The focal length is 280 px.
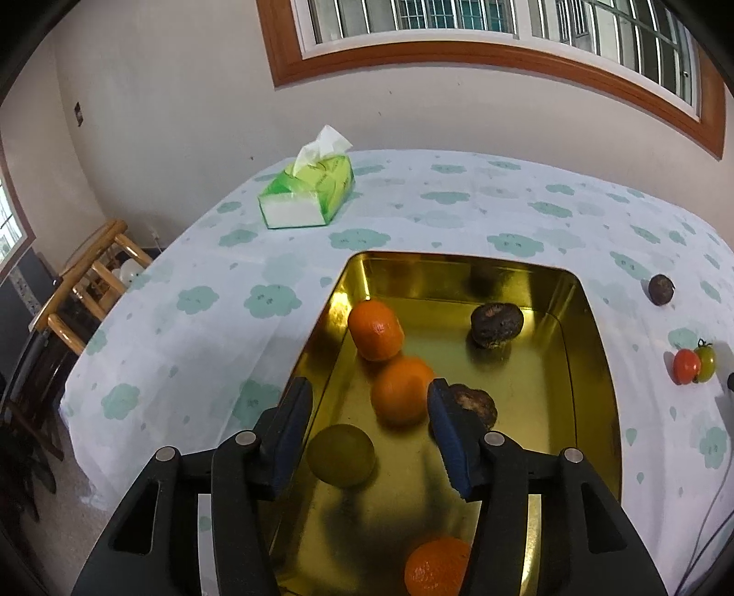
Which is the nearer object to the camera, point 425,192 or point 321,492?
point 321,492

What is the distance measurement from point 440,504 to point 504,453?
9.2cm

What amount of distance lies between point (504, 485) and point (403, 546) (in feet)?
0.34

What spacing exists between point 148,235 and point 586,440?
2.30 metres

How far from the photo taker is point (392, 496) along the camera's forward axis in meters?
0.14

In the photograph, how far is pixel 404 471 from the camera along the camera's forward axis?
0.15 m

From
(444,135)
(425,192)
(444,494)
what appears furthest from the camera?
(444,135)

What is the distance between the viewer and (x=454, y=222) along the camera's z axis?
12.46 inches

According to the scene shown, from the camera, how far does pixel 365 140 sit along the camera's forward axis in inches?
29.31

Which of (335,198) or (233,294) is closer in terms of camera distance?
(233,294)

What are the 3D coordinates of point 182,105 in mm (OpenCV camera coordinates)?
(-785, -864, 751)

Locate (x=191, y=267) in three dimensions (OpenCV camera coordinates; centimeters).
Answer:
(-24.8, -6.0, 33.6)

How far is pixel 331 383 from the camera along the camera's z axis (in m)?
0.19

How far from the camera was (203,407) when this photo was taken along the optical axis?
189 millimetres

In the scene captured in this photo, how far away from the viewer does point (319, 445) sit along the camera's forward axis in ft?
0.44

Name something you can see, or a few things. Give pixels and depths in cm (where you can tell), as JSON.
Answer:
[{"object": "wooden chair", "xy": [87, 284]}, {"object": "gold tray", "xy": [596, 366], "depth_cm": 12.6}, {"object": "green tissue box", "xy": [309, 195], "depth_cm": 31.9}]

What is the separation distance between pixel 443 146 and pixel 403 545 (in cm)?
84.7

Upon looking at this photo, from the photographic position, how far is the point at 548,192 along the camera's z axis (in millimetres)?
362
